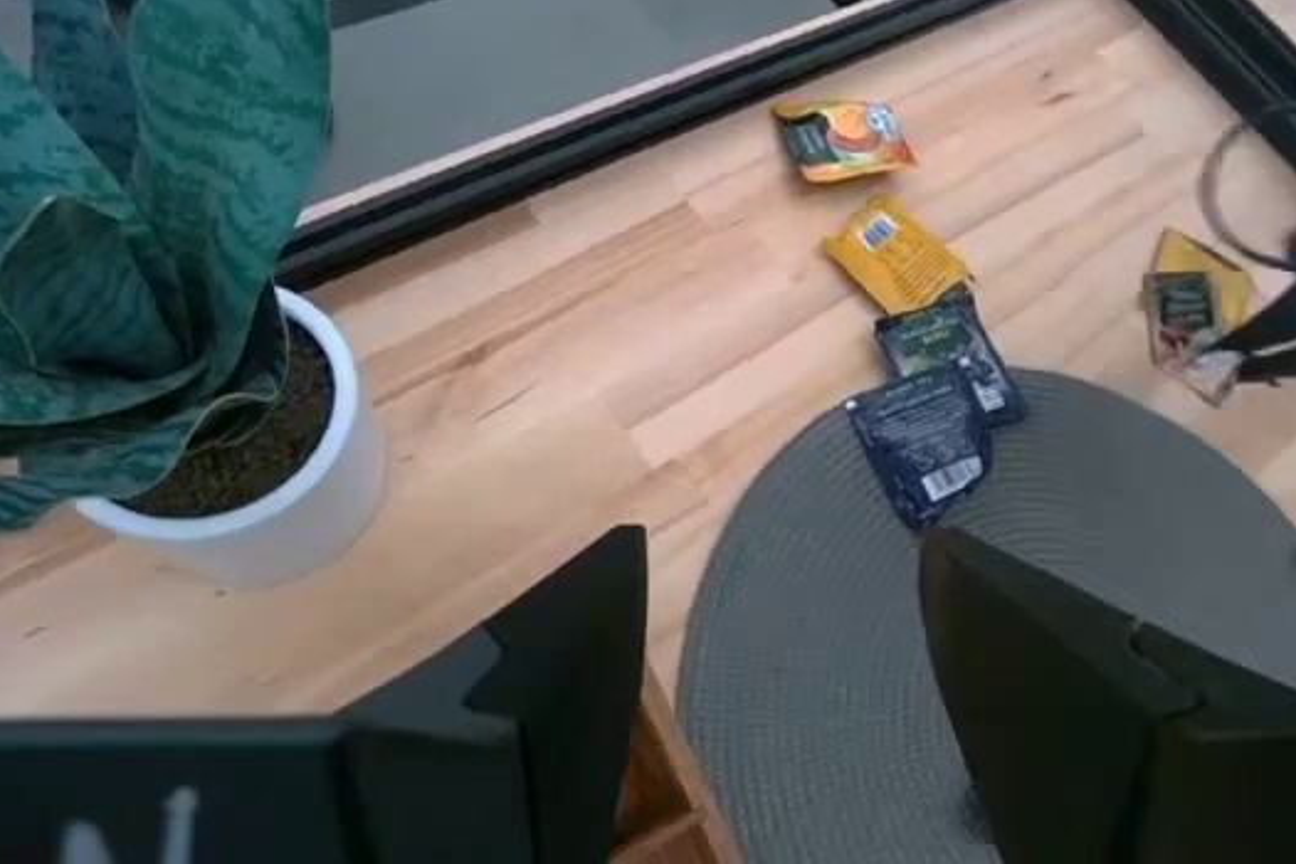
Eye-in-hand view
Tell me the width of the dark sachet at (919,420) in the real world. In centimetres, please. 6.0 centimetres
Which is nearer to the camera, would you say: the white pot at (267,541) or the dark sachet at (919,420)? the white pot
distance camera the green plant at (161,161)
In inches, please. 7.8 inches
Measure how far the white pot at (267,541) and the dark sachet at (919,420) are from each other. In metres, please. 0.284 metres
